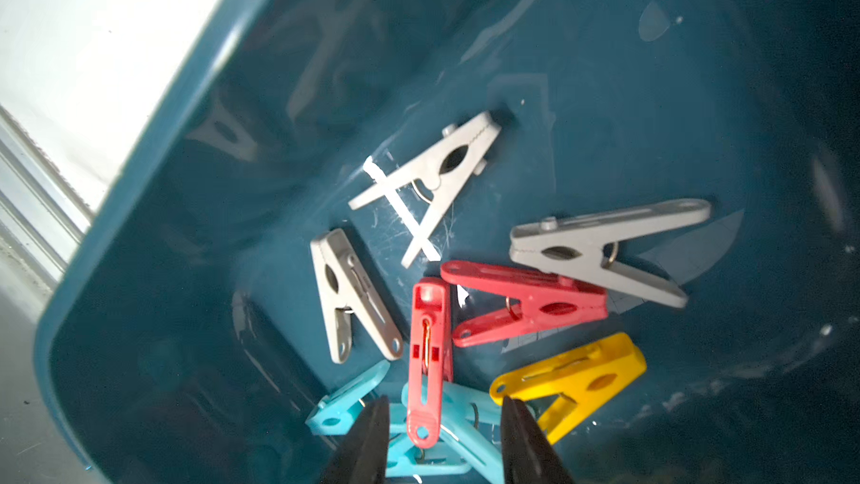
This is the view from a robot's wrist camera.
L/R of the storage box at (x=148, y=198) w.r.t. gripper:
left
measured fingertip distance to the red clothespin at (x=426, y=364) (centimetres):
3
